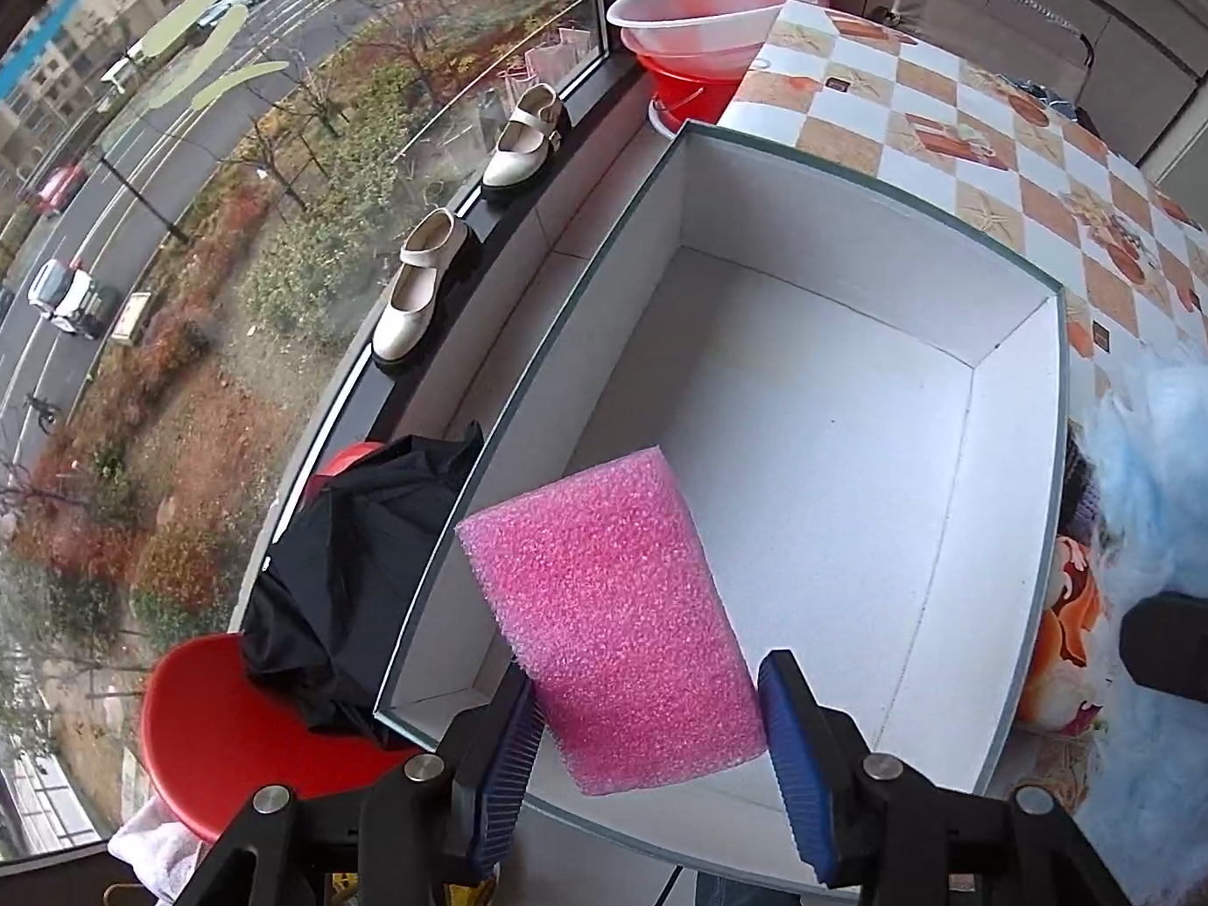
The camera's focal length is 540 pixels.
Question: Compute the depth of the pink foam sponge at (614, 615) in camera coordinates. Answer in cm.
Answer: 10.2 cm

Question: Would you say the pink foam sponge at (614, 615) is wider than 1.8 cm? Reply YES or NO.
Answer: YES

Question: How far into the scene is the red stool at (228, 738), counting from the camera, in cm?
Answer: 34.0 cm

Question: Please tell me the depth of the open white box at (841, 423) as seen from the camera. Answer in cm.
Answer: 27.1 cm

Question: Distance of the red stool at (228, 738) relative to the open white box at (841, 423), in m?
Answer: 0.539 m

